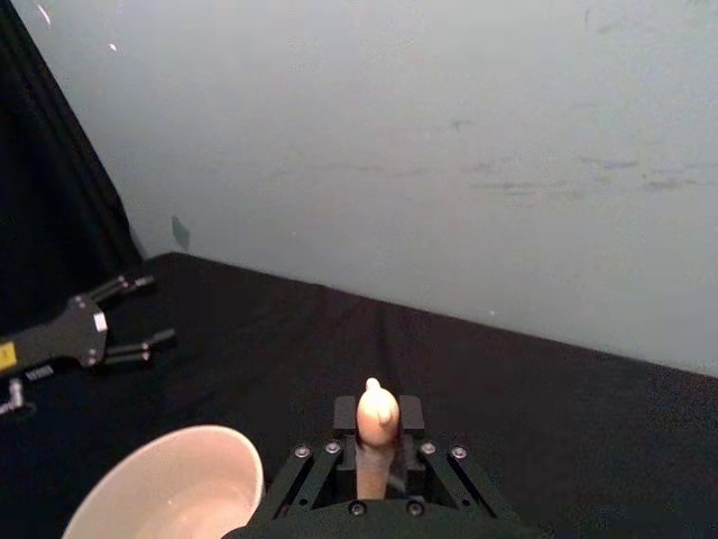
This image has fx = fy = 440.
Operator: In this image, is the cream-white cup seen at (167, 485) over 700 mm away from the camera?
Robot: no
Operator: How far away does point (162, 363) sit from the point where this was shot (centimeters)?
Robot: Looking through the camera, point (162, 363) is about 55.6 cm away.
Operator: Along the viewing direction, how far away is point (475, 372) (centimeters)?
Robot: The camera is separated from point (475, 372) by 42.4 cm.
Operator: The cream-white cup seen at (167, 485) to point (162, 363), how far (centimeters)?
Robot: Straight-line distance, the cream-white cup seen at (167, 485) to point (162, 363): 24.6 cm.
